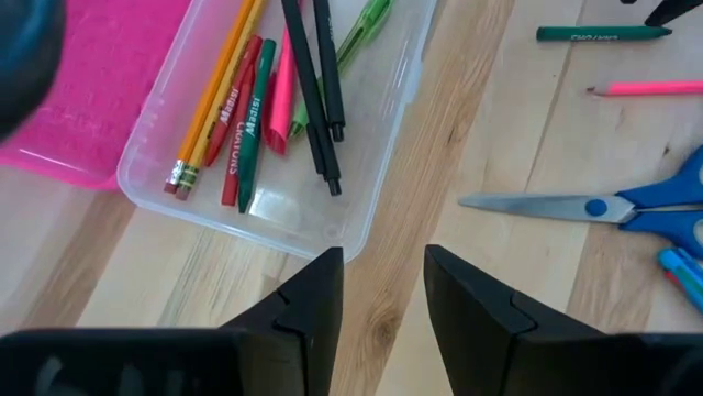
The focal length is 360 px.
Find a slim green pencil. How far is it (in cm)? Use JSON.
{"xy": [253, 125], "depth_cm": 20.6}
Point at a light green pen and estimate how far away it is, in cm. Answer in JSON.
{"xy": [371, 20], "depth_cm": 22.8}
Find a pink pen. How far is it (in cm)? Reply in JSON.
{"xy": [283, 91], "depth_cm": 21.4}
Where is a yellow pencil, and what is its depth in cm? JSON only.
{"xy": [181, 163], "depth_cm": 20.9}
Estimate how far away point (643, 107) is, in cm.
22.9
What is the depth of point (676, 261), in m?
0.201
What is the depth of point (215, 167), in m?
0.216
